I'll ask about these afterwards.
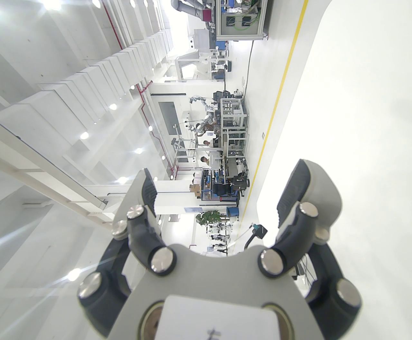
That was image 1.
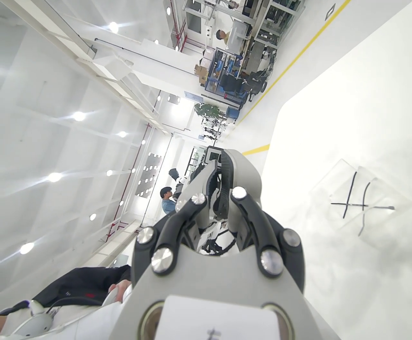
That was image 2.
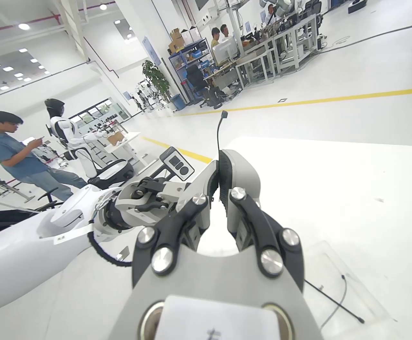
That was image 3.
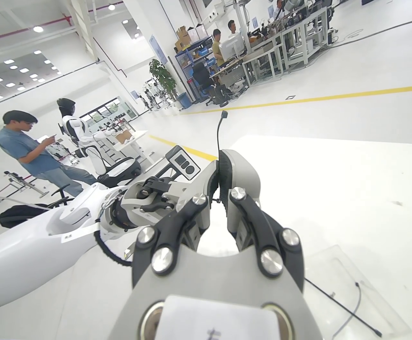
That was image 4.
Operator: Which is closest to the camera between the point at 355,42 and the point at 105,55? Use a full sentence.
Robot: Checking the point at 355,42 against the point at 105,55, the one with less depth is the point at 355,42.
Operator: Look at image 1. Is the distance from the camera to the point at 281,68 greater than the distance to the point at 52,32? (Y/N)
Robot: N
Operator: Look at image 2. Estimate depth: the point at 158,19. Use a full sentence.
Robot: The camera is separated from the point at 158,19 by 17.8 ft.
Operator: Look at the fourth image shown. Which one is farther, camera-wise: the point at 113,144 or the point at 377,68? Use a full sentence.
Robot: Of the point at 113,144 and the point at 377,68, the one sitting further away is the point at 113,144.
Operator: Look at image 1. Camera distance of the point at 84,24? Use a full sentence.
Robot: The z-distance from the camera to the point at 84,24 is 11.7 ft.
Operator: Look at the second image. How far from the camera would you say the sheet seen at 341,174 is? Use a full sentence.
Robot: Looking through the camera, the sheet seen at 341,174 is about 1.0 ft away.
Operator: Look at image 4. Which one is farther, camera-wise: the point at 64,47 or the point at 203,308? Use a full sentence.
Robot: Between the point at 64,47 and the point at 203,308, the greater distance from the camera belongs to the point at 64,47.
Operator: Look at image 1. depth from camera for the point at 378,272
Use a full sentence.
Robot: The distance from the camera to the point at 378,272 is 0.7 ft.
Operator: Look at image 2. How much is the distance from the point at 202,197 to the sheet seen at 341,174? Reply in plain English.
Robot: Straight-line distance, the point at 202,197 to the sheet seen at 341,174: 1.1 ft.
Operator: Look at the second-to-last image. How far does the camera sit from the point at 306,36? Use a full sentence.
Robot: The depth of the point at 306,36 is 10.8 ft.
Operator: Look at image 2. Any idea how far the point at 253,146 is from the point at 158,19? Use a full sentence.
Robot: The Euclidean distance from the point at 253,146 to the point at 158,19 measures 20.7 ft.
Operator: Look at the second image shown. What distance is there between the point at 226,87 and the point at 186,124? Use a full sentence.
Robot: The point at 226,87 and the point at 186,124 are 11.9 ft apart.
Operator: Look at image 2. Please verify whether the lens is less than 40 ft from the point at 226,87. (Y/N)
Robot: Y
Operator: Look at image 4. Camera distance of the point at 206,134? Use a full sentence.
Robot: Looking through the camera, the point at 206,134 is about 9.3 ft away.
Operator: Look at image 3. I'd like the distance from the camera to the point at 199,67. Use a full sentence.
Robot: Looking through the camera, the point at 199,67 is about 13.8 ft away.
